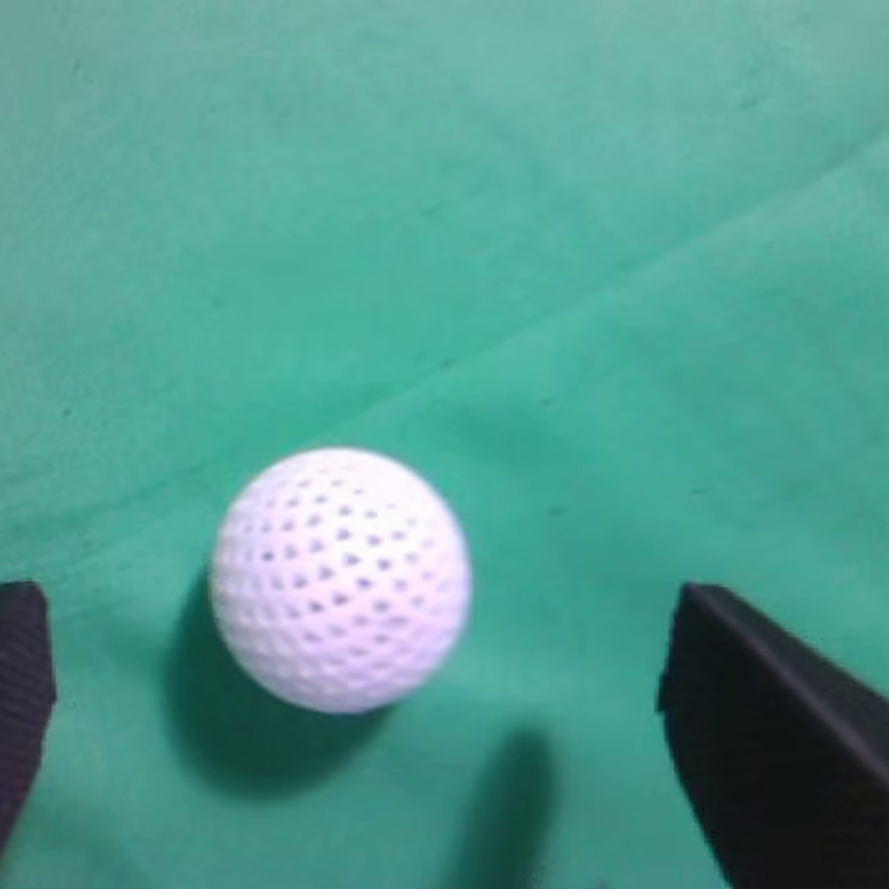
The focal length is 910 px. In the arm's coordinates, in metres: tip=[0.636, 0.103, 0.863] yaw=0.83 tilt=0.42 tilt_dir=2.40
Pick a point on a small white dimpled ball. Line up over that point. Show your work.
Small white dimpled ball: at (341, 565)
Where the gripper would land: (364, 644)
Error right in the picture ≈ -0.004 m
Error up in the picture ≈ 0.011 m
Picture right, in the arm's axes = (cos(yaw), sin(yaw)) = (cos(0.83), sin(0.83)) = (0.675, 0.738)
Picture up, in the arm's axes = (-sin(yaw), cos(yaw)) = (-0.738, 0.675)
Move = error right × picture right + error up × picture up = -0.004 × (0.675, 0.738) + 0.011 × (-0.738, 0.675) = (-0.011, 0.004) m
New position = tip + move = (0.636, 0.103) + (-0.011, 0.004) = (0.625, 0.107) m
Distance to move = √((-0.011)² + 0.004²) = 0.012 m
Lined up before the move (within 0.02 m)? 0.012 < 0.02, so yes
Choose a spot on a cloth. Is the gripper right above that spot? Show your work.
Cloth: at (593, 260)
Where the gripper would land: (364, 644)
Error right in the picture ≈ 0.042 m
Error up in the picture ≈ 0.063 m
Picture right, in the arm's axes = (cos(yaw), sin(yaw)) = (cos(0.83), sin(0.83)) = (0.675, 0.738)
Picture up, in the arm's axes = (-sin(yaw), cos(yaw)) = (-0.738, 0.675)
Move = error right × picture right + error up × picture up = 0.042 × (0.675, 0.738) + 0.063 × (-0.738, 0.675) = (-0.018, 0.074) m
New position = tip + move = (0.636, 0.103) + (-0.018, 0.074) = (0.618, 0.177) m
Distance to move = √((-0.018)² + 0.074²) = 0.076 m
Lined up (within 0.02 m)? 0.076 ≥ 0.02, so no
